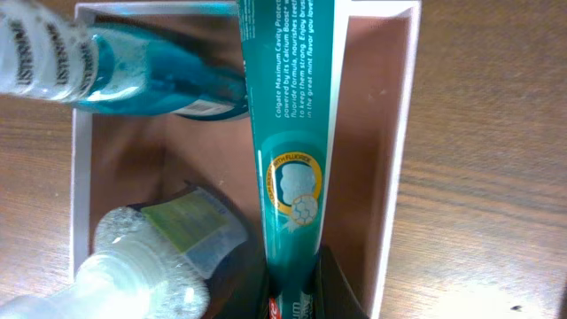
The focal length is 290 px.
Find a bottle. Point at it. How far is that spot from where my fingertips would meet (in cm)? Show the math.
Where the fingertips would meet: pixel (280, 264), depth ≈ 9.5 cm
Bottle: pixel (104, 67), depth ≈ 11.4 cm
Forward = object depth - fingertip depth = 11.4 - 9.5 = 1.9 cm
Right of the fingertips ≈ -7.0 cm
Down from the fingertips ≈ -7.1 cm
Distance = sqrt(forward^2 + right^2 + down^2) = sqrt(1.9^2 + (-7.0)^2 + (-7.1)^2) = 10.1 cm
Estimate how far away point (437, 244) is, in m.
0.219
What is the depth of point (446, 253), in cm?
21.8
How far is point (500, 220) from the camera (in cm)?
20.8
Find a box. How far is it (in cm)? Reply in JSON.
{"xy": [138, 154], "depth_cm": 23.8}
